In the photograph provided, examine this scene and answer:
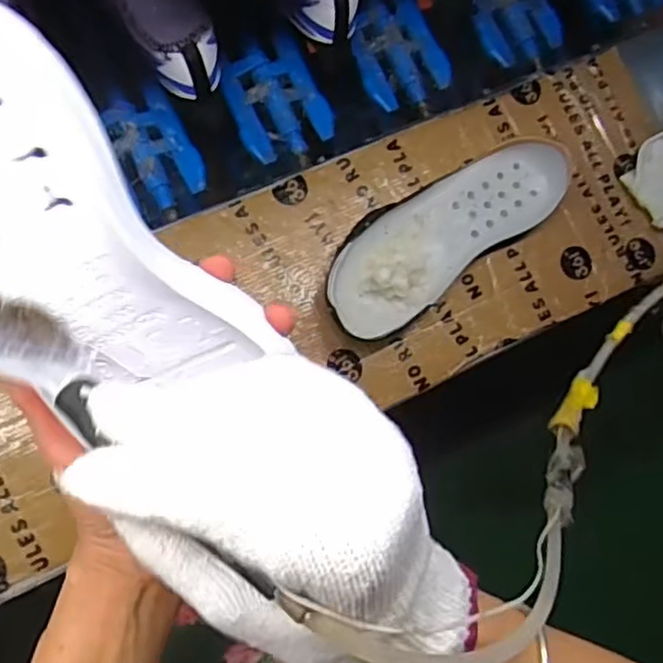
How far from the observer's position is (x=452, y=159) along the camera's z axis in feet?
2.07

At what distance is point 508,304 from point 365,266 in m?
0.15

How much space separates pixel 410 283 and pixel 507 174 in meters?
0.14

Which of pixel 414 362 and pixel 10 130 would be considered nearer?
pixel 10 130

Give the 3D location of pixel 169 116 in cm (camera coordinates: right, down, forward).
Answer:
(-15.4, -20.5, 63.5)

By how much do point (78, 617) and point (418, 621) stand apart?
16.2cm

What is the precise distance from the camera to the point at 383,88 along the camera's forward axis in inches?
26.05

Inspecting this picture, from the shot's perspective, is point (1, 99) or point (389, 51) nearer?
point (1, 99)

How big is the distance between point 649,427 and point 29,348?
904 mm

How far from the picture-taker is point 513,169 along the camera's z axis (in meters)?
0.61

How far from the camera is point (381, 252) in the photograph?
60.1cm

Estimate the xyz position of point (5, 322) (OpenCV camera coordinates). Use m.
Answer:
(-0.119, -0.003, 0.242)

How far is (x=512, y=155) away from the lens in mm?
609

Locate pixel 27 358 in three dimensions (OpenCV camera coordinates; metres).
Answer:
(-0.108, 0.010, 0.236)

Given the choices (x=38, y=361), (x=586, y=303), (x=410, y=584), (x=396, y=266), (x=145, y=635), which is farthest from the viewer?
(x=586, y=303)

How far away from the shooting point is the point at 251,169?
82.0cm

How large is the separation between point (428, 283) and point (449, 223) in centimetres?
5.9

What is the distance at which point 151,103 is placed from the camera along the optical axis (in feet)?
2.07

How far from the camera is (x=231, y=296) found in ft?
0.90

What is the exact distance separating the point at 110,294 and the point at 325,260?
0.36m

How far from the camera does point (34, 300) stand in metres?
0.25

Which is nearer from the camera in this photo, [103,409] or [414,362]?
[103,409]

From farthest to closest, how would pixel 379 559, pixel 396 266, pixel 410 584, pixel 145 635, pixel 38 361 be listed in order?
pixel 396 266
pixel 145 635
pixel 38 361
pixel 410 584
pixel 379 559
